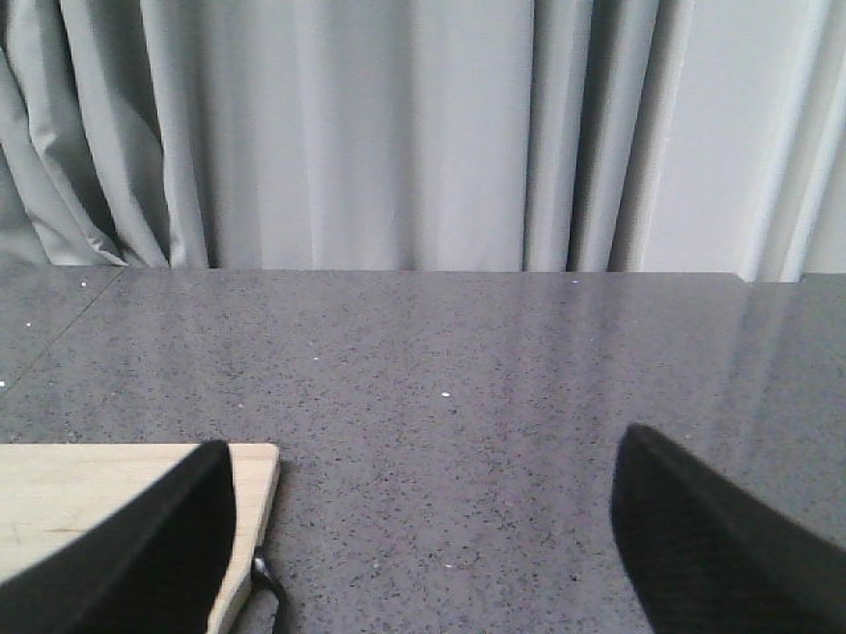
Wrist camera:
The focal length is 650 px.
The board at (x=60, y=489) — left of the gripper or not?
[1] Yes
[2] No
[1]
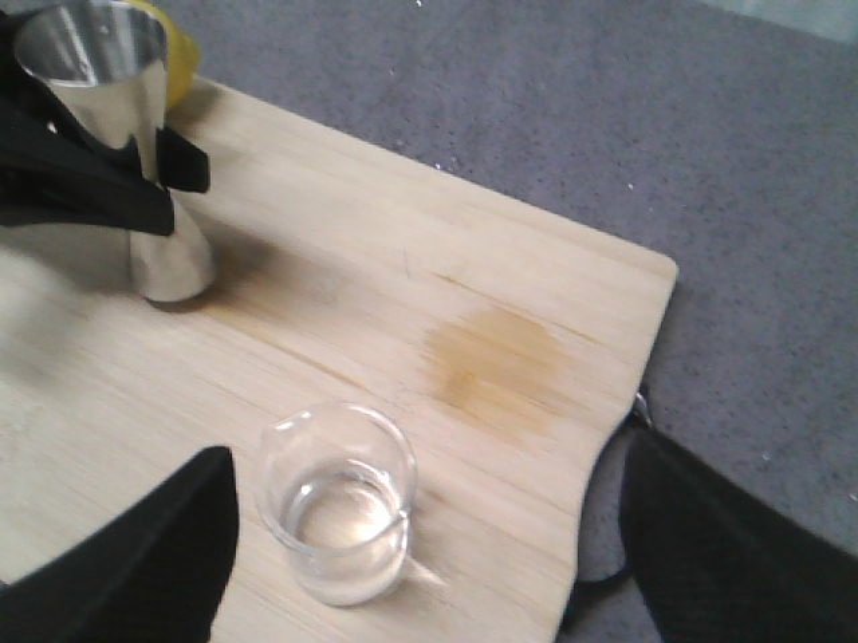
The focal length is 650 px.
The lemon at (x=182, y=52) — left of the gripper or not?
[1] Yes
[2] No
[1]
